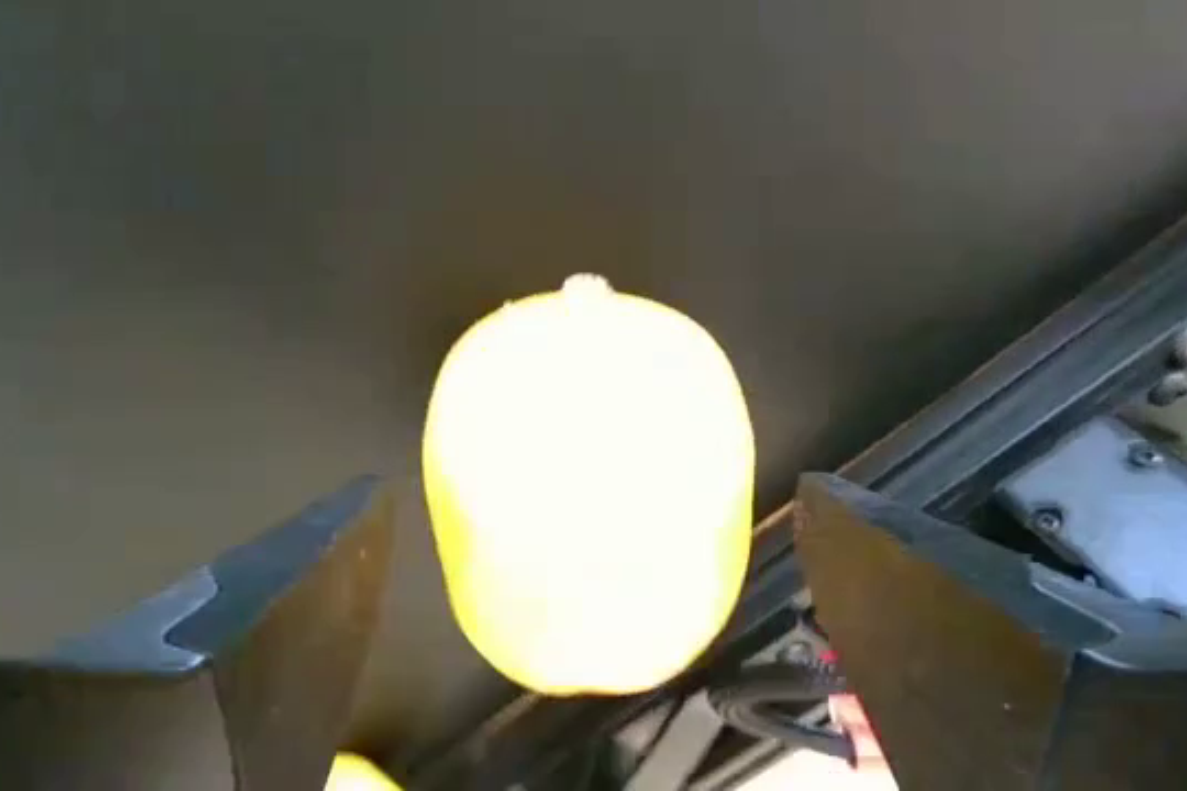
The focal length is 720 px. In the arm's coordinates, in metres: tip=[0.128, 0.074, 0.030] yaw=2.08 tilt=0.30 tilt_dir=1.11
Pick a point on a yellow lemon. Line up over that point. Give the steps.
Yellow lemon: at (588, 484)
Where the gripper would land: (612, 518)
Error right in the image ≈ -0.006 m
Error up in the image ≈ 0.012 m
Image right, in the arm's axes = (cos(yaw), sin(yaw)) = (cos(2.08), sin(2.08)) = (-0.487, 0.873)
Image up, in the arm's axes = (-sin(yaw), cos(yaw)) = (-0.873, -0.487)
Move = error right × image right + error up × image up = -0.006 × (-0.487, 0.873) + 0.012 × (-0.873, -0.487) = (-0.008, -0.011) m
Target = tip + move = (0.128, 0.074) + (-0.008, -0.011) = (0.120, 0.063) m
Distance to move = √((-0.008)² + (-0.011)²) = 0.014 m
Lined up already (within 0.02 m)? 0.014 < 0.02, so yes
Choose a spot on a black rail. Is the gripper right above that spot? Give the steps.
Black rail: at (1075, 350)
Where the gripper would land: (612, 518)
Error right in the image ≈ 0.117 m
Error up in the image ≈ -0.004 m
Image right, in the arm's axes = (cos(yaw), sin(yaw)) = (cos(2.08), sin(2.08)) = (-0.487, 0.873)
Image up, in the arm's axes = (-sin(yaw), cos(yaw)) = (-0.873, -0.487)
Move = error right × image right + error up × image up = 0.117 × (-0.487, 0.873) + (-0.004) × (-0.873, -0.487) = (-0.053, 0.104) m
Target = tip + move = (0.128, 0.074) + (-0.053, 0.104) = (0.075, 0.178) m
Distance to move = √((-0.053)² + 0.104²) = 0.117 m
Lined up (within 0.02 m)? 0.117 ≥ 0.02, so no
